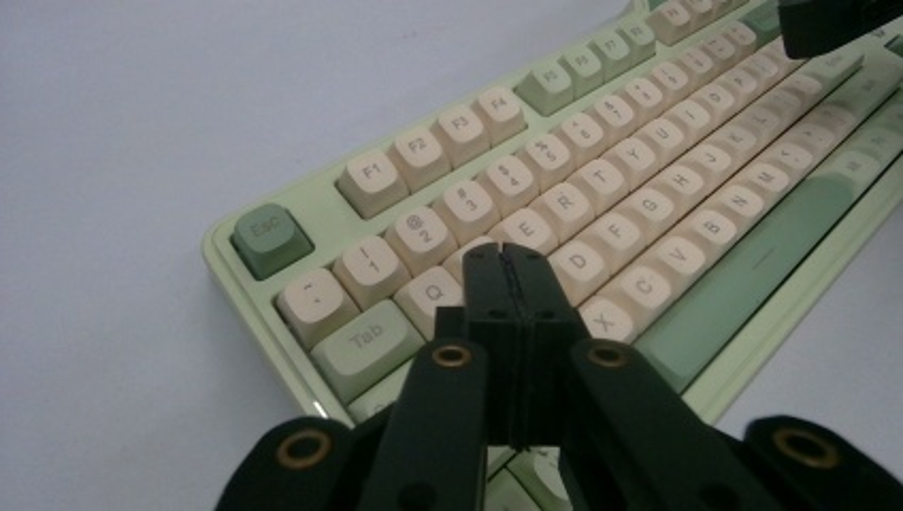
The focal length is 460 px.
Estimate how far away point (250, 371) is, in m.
0.15
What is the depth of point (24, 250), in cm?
17.4
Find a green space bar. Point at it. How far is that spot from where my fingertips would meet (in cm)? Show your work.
Where the fingertips would meet: pixel (491, 286), depth ~ 11.4 cm
Green space bar: pixel (695, 328), depth ~ 13.7 cm
Ahead = object depth - fingertip depth = 13.7 - 11.4 = 2.3 cm
Right of the fingertips ~ 6.3 cm
Down from the fingertips ~ 1.4 cm
Straight-line distance = sqrt(ahead**2 + right**2 + down**2) = sqrt(2.3**2 + 6.3**2 + 1.4**2) = 6.9 cm
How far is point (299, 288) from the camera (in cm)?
13.0
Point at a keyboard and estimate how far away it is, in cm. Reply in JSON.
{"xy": [676, 156], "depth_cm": 17.9}
